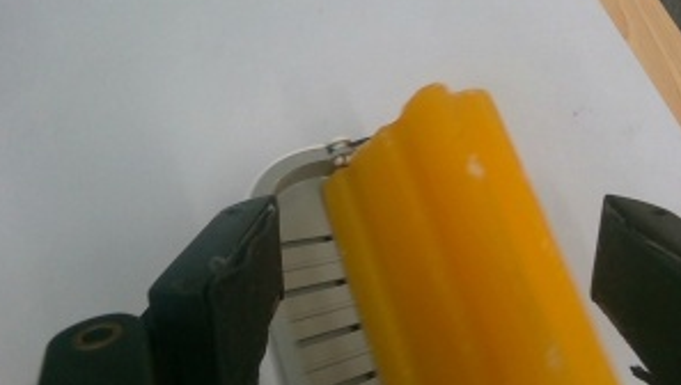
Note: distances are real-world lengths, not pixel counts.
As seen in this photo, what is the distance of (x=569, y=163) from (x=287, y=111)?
0.139 m

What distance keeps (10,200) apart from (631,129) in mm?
285

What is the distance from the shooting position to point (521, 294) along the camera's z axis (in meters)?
0.123

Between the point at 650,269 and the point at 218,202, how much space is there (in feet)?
0.574

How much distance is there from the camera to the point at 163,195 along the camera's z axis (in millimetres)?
218

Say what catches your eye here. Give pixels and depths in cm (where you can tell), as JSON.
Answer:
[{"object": "orange bar", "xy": [473, 294], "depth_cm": 12.8}, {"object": "dish", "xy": [306, 305]}]

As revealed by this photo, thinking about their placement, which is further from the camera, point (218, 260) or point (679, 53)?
point (679, 53)

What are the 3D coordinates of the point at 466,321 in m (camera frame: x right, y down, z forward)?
(0.033, 0.034, 0.127)

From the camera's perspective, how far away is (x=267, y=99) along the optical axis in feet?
0.778

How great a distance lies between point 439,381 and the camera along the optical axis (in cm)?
13.2

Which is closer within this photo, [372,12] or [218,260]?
[218,260]

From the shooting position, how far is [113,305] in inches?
7.96

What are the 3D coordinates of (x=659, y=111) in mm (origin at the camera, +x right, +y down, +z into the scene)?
(168, -43, 246)

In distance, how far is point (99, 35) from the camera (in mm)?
244

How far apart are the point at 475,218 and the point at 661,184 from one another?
0.160m

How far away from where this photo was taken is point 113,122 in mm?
229

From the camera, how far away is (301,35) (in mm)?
251

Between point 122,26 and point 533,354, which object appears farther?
point 122,26
